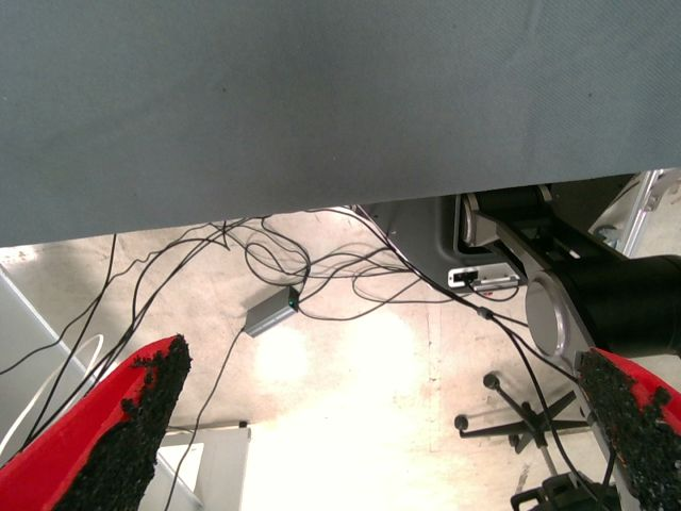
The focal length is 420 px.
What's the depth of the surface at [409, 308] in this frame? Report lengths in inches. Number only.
60.1
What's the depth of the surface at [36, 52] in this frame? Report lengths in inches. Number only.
6.2
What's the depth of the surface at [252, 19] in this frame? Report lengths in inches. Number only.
6.1
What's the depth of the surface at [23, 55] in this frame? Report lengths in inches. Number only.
6.3
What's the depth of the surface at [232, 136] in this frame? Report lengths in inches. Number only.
7.2
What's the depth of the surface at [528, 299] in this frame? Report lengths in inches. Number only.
22.5
